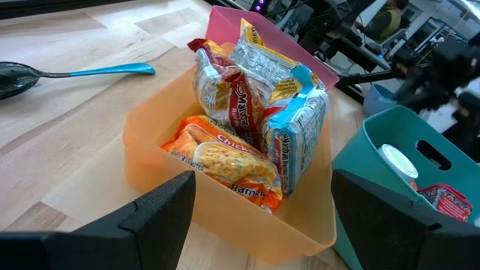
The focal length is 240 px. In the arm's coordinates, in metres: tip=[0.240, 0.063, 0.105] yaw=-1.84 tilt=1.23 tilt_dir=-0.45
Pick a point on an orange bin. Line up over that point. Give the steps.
Orange bin: at (280, 236)
Going straight down, the gripper lands: below the image
Error right in the image ≈ 0.061 m
Error up in the image ≈ 0.019 m
Image right, in the arm's axes = (cos(yaw), sin(yaw)) = (cos(-1.84), sin(-1.84)) = (-0.266, -0.964)
Image up, in the arm's axes = (-sin(yaw), cos(yaw)) = (0.964, -0.266)
Move = error right · image right + error up · image up = 0.061 · (-0.266, -0.964) + 0.019 · (0.964, -0.266) = (0.002, -0.064) m
Goal = tip + move = (0.240, 0.063) + (0.002, -0.064) = (0.242, -0.001) m
Distance to move = √(0.002² + (-0.064)²) = 0.064 m
Lined up before the move (within 0.02 m)? 0.064 ≥ 0.02, so no
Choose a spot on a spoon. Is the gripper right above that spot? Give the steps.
Spoon: at (20, 76)
Going straight down, the gripper lands: below the image
Error right in the image ≈ -0.179 m
Error up in the image ≈ 0.128 m
Image right, in the arm's axes = (cos(yaw), sin(yaw)) = (cos(-1.84), sin(-1.84)) = (-0.266, -0.964)
Image up, in the arm's axes = (-sin(yaw), cos(yaw)) = (0.964, -0.266)
Move = error right · image right + error up · image up = -0.179 · (-0.266, -0.964) + 0.128 · (0.964, -0.266) = (0.171, 0.139) m
Goal = tip + move = (0.240, 0.063) + (0.171, 0.139) = (0.411, 0.202) m
Distance to move = √(0.171² + 0.139²) = 0.220 m
Lined up (within 0.02 m)? 0.220 ≥ 0.02, so no
